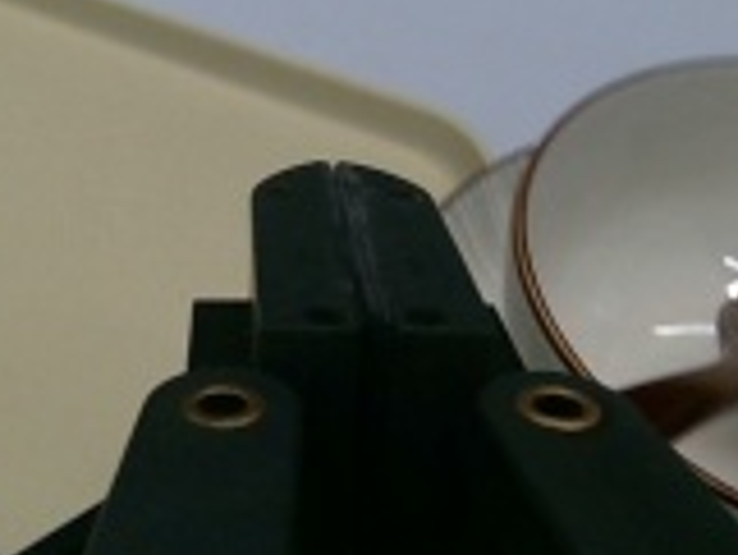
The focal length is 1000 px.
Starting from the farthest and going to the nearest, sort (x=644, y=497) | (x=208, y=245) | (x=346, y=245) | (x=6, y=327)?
(x=208, y=245) → (x=6, y=327) → (x=346, y=245) → (x=644, y=497)

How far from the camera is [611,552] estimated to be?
6.2 cm

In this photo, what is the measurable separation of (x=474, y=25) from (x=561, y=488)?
0.30 meters

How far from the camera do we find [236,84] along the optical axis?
12.23 inches

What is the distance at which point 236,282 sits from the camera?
0.26m

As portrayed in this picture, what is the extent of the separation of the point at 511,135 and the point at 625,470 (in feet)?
0.81

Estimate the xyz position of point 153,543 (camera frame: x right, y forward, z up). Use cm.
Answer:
(-1.3, 6.1, -1.6)

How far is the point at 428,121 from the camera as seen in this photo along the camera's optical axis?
29.2cm

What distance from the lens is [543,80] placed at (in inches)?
13.01

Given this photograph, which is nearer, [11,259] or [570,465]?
[570,465]

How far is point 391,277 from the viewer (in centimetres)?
9.2

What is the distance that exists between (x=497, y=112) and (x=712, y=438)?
5.61 inches

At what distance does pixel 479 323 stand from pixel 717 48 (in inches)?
11.57

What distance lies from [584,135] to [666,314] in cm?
4.6

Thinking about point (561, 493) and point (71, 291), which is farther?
point (71, 291)

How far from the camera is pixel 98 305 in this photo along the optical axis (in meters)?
0.25

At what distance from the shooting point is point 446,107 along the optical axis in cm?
31.8

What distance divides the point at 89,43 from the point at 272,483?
0.934ft

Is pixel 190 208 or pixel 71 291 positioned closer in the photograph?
pixel 71 291

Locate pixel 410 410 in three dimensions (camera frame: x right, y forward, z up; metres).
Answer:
(0.003, 0.084, -0.011)

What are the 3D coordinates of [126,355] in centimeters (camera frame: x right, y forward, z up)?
(-6.0, 24.1, -1.9)

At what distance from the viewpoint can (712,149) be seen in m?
0.22

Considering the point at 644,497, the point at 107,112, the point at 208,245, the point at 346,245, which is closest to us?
the point at 644,497
